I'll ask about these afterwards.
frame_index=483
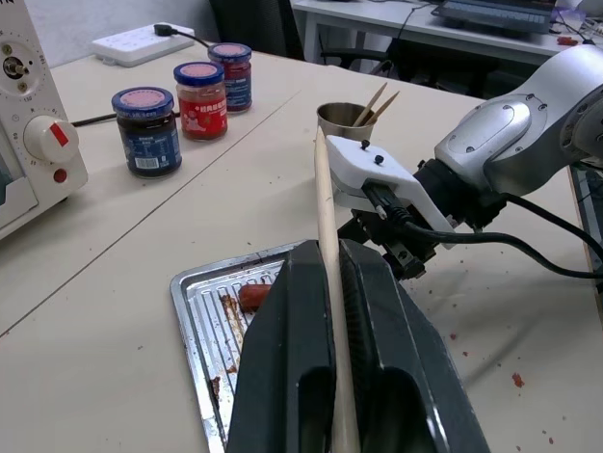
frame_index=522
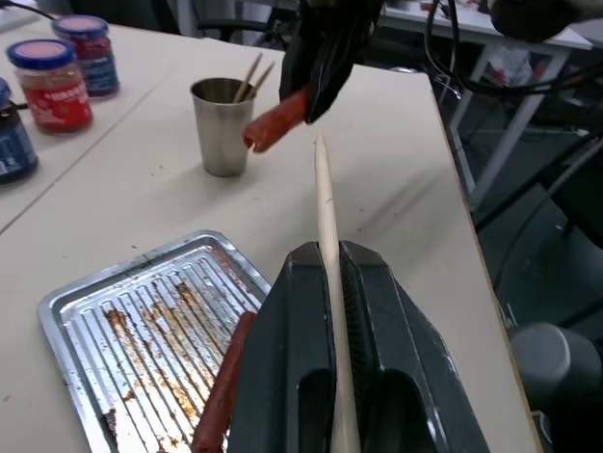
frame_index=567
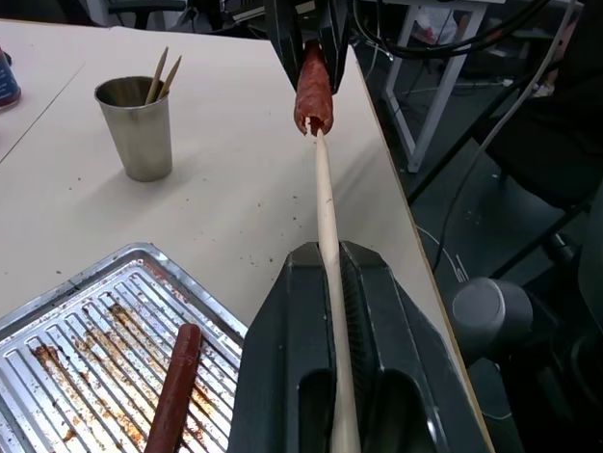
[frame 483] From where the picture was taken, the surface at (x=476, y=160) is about 0.25 m away.
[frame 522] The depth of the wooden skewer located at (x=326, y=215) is 0.10 m.
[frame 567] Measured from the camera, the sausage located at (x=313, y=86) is 0.17 m away.
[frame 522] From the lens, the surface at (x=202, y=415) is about 0.20 m away.
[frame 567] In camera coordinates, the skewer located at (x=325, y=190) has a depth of 0.11 m.
